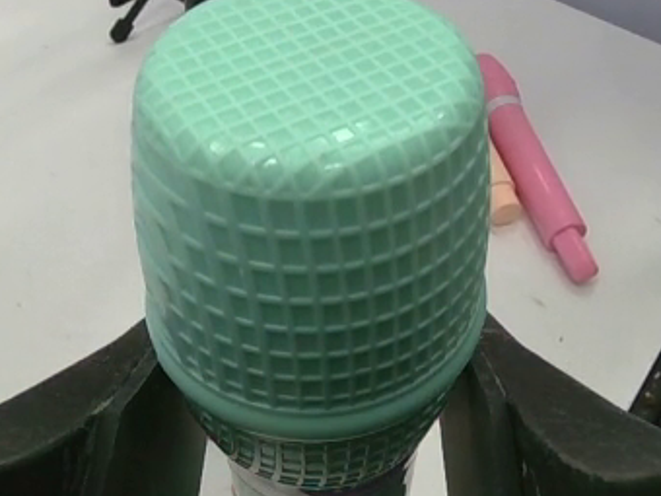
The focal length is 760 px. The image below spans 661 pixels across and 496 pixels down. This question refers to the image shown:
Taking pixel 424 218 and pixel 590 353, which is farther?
pixel 590 353

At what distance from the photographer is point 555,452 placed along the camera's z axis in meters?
0.070

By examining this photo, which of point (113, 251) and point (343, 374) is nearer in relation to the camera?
point (343, 374)

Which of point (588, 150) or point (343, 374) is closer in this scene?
point (343, 374)

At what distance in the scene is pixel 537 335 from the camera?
0.515 metres

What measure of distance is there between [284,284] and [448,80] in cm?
2.7

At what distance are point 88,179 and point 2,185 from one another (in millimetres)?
62

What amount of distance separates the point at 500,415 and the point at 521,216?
0.518m

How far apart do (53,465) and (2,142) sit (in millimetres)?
596

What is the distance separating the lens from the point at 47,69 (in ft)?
2.212

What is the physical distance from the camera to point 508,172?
23.29 inches

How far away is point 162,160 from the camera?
0.075 meters

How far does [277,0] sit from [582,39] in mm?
748

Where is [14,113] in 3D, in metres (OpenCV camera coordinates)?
(-0.261, -0.111, 0.632)

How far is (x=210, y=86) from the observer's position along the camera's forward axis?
0.075 meters

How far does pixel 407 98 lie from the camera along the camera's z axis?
0.246 ft

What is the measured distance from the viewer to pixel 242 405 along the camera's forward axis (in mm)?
91

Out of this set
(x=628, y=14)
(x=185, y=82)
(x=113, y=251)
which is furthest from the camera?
(x=628, y=14)

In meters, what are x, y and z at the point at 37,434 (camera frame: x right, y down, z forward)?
(-0.030, 0.019, 0.080)

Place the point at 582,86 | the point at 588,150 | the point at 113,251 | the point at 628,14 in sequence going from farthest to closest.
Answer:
the point at 628,14 > the point at 582,86 > the point at 588,150 > the point at 113,251

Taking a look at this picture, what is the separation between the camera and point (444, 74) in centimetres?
7.8

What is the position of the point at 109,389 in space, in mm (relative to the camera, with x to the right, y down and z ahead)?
(-27, 17, 94)
